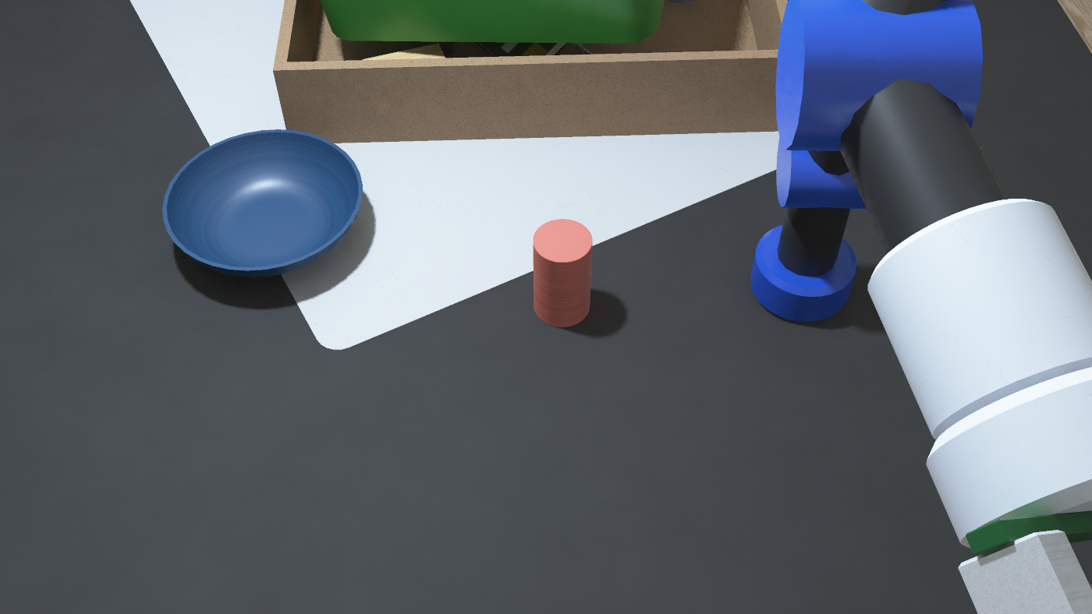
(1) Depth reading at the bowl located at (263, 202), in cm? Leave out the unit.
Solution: 91
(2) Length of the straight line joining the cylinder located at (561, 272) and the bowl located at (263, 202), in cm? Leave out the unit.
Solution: 26
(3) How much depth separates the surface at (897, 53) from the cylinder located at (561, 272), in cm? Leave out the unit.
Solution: 40
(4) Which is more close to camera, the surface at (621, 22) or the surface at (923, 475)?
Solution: surface at (923, 475)
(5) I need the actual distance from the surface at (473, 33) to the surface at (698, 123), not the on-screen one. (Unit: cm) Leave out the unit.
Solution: 19
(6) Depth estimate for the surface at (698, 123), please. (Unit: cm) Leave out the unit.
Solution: 96
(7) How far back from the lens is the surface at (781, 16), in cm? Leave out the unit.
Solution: 94
